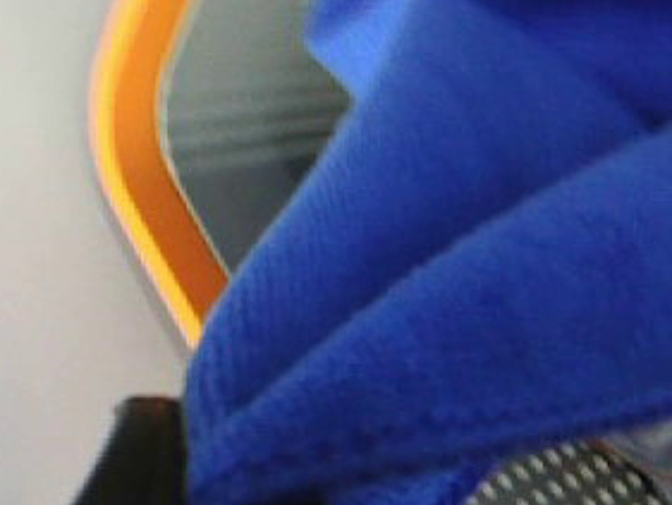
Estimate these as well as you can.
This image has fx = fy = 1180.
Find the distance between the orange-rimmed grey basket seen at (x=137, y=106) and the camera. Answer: 42 centimetres
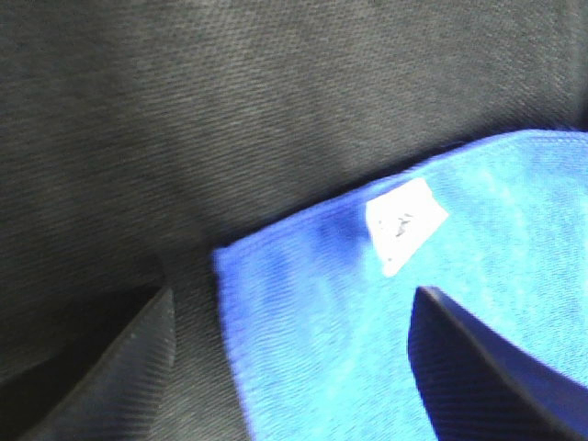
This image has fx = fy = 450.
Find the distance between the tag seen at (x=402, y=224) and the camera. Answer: 15 centimetres
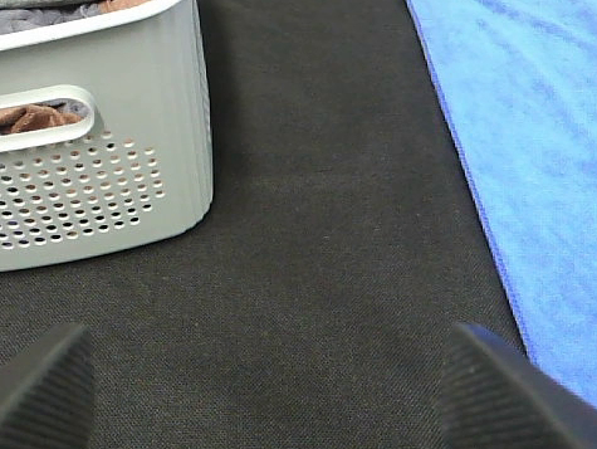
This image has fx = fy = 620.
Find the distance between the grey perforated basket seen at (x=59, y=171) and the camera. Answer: 36 centimetres
